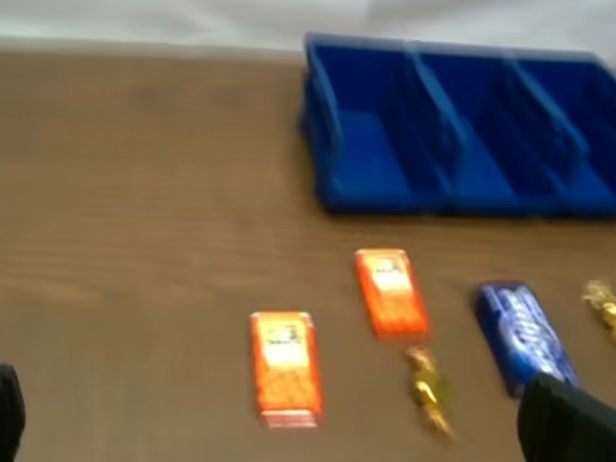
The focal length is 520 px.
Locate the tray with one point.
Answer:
(486, 187)

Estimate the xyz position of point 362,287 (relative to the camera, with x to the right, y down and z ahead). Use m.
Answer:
(0.039, 0.041, 0.384)

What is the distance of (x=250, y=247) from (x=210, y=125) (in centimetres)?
16.0

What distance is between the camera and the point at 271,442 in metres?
0.296

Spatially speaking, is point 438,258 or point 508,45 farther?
point 508,45

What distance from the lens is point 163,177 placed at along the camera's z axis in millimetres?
430

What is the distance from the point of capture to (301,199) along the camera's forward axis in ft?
1.443

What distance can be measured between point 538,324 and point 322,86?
232 millimetres

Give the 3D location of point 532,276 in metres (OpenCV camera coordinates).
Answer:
(0.175, 0.035, 0.423)

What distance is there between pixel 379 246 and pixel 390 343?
8.8 centimetres

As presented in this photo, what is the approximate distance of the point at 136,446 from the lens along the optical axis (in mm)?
279

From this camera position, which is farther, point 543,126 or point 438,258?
point 543,126

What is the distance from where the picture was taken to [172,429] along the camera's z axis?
0.950ft

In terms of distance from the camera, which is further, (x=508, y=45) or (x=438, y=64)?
(x=508, y=45)

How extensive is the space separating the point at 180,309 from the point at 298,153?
202 millimetres

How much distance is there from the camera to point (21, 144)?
0.428 m

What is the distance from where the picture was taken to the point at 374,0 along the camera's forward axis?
1.902 feet

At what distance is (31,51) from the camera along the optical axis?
52.8 centimetres
